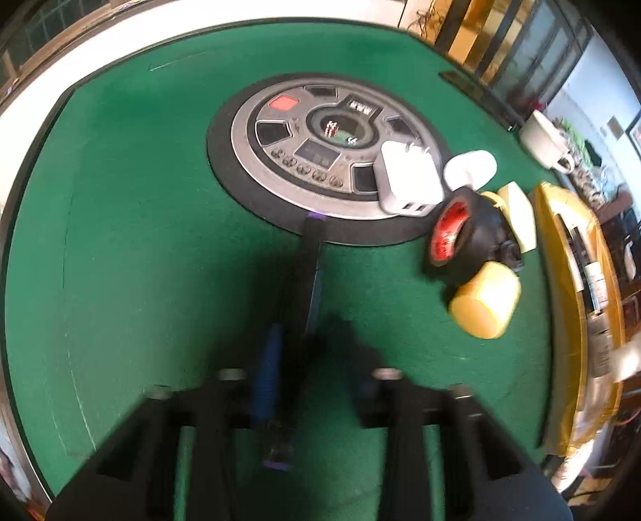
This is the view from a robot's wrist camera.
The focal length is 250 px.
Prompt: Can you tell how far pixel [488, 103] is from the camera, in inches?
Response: 10.8 inches.

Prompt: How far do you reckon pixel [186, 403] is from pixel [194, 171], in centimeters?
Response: 15.3 centimeters.

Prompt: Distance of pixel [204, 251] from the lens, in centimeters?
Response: 13.6 centimeters.

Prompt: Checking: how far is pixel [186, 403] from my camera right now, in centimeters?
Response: 6.2 centimeters.

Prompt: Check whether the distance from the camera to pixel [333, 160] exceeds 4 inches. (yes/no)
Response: Yes.

